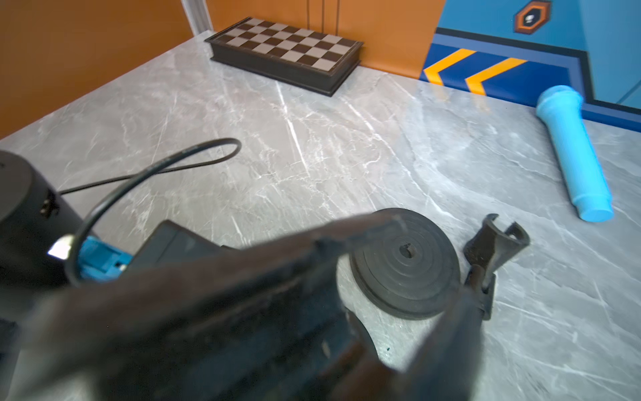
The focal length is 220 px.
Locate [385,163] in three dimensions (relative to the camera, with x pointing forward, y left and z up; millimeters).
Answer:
(331, -106, 45)

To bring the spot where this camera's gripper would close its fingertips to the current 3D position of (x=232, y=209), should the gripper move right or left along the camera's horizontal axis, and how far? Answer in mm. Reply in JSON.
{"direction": "left", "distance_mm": 104}

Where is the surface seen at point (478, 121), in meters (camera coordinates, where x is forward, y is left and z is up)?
(0.386, -0.283, 0.119)

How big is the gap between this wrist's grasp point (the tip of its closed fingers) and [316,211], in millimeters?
192

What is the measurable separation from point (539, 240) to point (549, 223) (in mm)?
33

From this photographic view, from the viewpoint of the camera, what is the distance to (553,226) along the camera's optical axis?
0.886 ft

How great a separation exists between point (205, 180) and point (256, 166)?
2.83 inches

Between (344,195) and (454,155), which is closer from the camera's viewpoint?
(344,195)

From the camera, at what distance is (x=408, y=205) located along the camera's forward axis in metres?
0.288

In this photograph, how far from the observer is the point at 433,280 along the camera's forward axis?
214mm

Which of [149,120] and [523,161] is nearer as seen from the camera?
[523,161]

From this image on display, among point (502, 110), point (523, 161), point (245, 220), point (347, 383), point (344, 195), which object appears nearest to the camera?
point (347, 383)

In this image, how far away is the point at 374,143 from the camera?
35.5 centimetres

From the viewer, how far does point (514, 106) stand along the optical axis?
0.410 meters

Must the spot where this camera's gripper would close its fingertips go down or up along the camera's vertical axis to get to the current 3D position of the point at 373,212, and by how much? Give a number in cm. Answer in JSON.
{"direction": "up", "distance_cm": 3.2}

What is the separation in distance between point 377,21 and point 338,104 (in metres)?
0.200

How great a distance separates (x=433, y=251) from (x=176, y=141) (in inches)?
15.39

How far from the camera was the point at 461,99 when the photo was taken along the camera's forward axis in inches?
16.66

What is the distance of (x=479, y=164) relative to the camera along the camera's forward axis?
1.077 feet

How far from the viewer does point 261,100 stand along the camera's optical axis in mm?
425

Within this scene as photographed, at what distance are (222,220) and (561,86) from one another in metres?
0.558

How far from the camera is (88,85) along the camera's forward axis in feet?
1.566

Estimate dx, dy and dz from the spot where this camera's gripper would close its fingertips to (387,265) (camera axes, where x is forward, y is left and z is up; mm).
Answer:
(127, -73, -13)

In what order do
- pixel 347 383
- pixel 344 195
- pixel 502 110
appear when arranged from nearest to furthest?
1. pixel 347 383
2. pixel 344 195
3. pixel 502 110

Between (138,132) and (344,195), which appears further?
(138,132)

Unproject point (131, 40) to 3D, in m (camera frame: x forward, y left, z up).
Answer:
(0.518, 0.421, 0.333)

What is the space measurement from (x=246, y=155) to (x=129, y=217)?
0.165 meters
